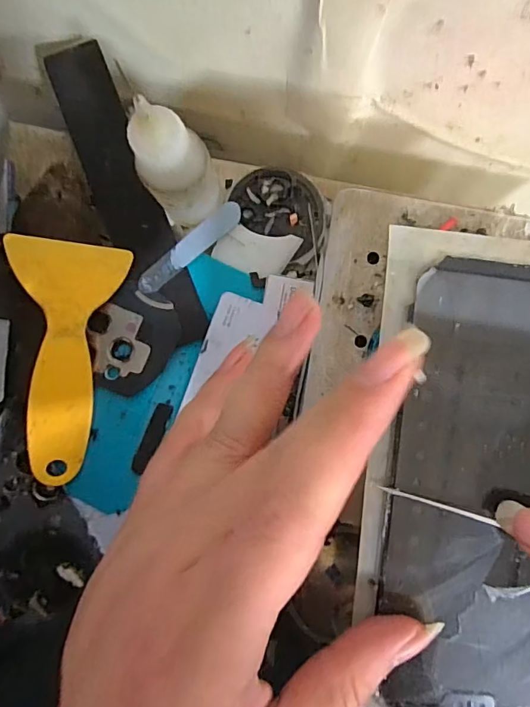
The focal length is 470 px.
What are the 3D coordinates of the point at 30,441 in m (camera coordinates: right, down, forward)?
(-0.124, 0.046, 0.273)

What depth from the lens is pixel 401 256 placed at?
0.16 meters

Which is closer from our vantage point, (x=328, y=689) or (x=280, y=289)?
(x=328, y=689)

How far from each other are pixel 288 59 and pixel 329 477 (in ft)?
0.86

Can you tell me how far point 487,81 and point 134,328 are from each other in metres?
0.25

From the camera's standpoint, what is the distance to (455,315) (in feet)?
0.52

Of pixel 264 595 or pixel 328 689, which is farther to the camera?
pixel 328 689

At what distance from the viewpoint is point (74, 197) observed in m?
0.27

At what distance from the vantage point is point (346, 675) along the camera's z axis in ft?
0.46

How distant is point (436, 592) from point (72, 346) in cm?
21.3

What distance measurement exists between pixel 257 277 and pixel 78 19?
18.2 centimetres

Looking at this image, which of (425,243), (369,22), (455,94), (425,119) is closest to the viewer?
(425,243)

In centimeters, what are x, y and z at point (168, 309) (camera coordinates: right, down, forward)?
(-5.3, -2.6, 27.6)

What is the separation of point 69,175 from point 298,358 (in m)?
0.20

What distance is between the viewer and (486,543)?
0.16 meters

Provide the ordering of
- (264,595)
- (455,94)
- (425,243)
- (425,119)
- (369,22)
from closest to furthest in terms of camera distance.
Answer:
(264,595) < (425,243) < (369,22) < (455,94) < (425,119)

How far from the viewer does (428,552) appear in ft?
0.53

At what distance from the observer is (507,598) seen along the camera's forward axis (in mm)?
157

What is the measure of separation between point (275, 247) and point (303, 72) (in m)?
0.11

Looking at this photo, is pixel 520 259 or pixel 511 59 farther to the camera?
pixel 511 59

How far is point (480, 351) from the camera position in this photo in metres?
0.16

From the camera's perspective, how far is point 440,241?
0.528 ft

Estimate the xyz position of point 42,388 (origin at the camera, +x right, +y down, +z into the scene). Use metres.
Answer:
(-0.116, 0.018, 0.269)
